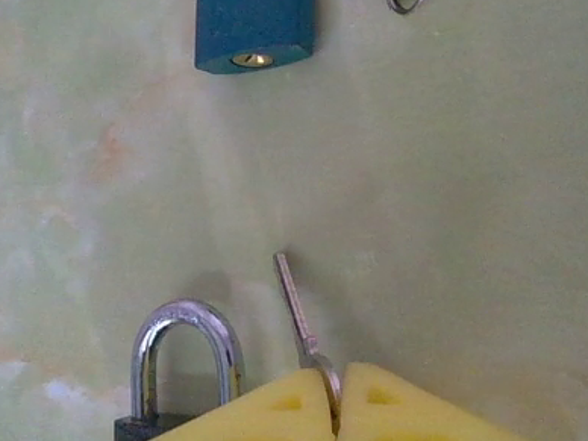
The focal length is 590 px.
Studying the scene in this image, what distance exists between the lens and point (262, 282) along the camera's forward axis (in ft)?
0.380

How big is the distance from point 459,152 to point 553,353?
0.034m

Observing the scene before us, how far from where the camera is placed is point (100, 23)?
0.479ft

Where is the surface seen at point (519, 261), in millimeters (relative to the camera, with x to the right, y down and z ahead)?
(35, 6, 90)

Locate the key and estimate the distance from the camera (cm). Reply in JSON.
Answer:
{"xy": [296, 312], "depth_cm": 11.0}

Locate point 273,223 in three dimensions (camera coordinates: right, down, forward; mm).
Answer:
(-4, 0, 115)

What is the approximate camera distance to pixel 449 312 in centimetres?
9.6

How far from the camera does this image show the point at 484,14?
0.309ft

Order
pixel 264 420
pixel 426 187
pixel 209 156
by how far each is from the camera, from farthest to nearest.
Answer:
pixel 209 156 > pixel 426 187 > pixel 264 420

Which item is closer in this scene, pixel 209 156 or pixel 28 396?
pixel 209 156

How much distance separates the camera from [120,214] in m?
0.138

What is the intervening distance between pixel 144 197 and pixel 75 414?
0.176ft

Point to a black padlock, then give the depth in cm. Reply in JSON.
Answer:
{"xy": [187, 358], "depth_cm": 12.5}

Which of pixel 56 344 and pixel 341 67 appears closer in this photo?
pixel 341 67

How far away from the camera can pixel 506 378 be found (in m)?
0.091

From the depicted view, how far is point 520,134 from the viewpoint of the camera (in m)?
0.090

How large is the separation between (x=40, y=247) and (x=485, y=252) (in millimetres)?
112

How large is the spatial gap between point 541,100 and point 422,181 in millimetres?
23

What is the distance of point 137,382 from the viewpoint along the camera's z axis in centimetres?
12.1
